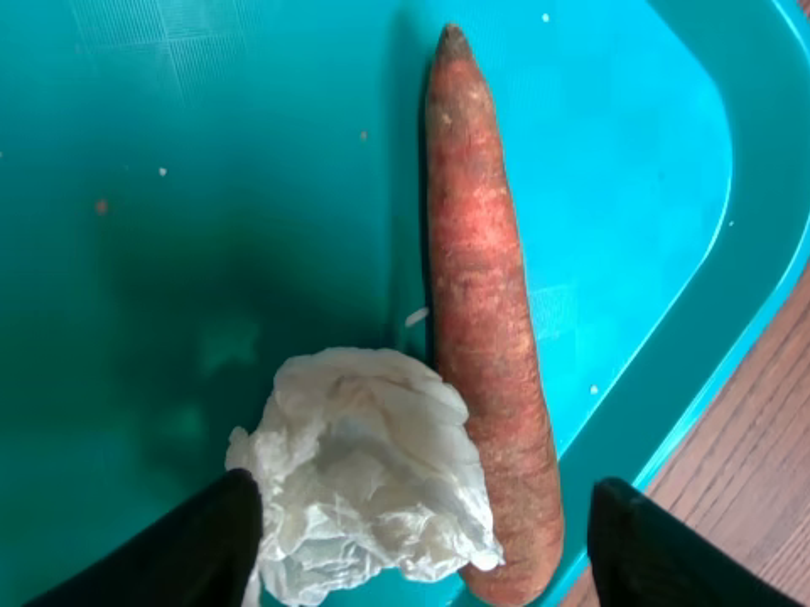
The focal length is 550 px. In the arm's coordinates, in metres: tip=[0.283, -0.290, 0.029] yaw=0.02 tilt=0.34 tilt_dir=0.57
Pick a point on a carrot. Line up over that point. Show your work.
Carrot: at (485, 321)
Spot straight below the gripper: (421, 498)
Offset right in the image ≈ 0.018 m
Offset up in the image ≈ 0.026 m
Image right, in the arm's axes = (cos(yaw), sin(yaw)) = (cos(0.02), sin(0.02)) = (1.000, 0.020)
Image up, in the arm's axes = (-sin(yaw), cos(yaw)) = (-0.020, 1.000)
Move = offset right × image right + offset up × image up = 0.018 × (1.000, 0.020) + 0.026 × (-0.020, 1.000) = (0.017, 0.026) m
Goal = tip + move = (0.283, -0.290) + (0.017, 0.026) = (0.300, -0.264) m
Length of the move = √(0.017² + 0.026²) = 0.031 m
Lined up to begin with (within 0.02 m)? 0.031 ≥ 0.02, so no
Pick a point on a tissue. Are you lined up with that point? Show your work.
Tissue: at (367, 472)
Spot straight below the gripper: (421, 498)
Offset right in the image ≈ -0.009 m
Offset up in the image ≈ 0.005 m
Image right, in the arm's axes = (cos(yaw), sin(yaw)) = (cos(0.02), sin(0.02)) = (1.000, 0.020)
Image up, in the arm's axes = (-sin(yaw), cos(yaw)) = (-0.020, 1.000)
Move = offset right × image right + offset up × image up = -0.009 × (1.000, 0.020) + 0.005 × (-0.020, 1.000) = (-0.009, 0.005) m
Goal = tip + move = (0.283, -0.290) + (-0.009, 0.005) = (0.274, -0.285) m
Length of the move = √((-0.009)² + 0.005²) = 0.010 m
Lined up (within 0.02 m)? 0.010 < 0.02, so yes
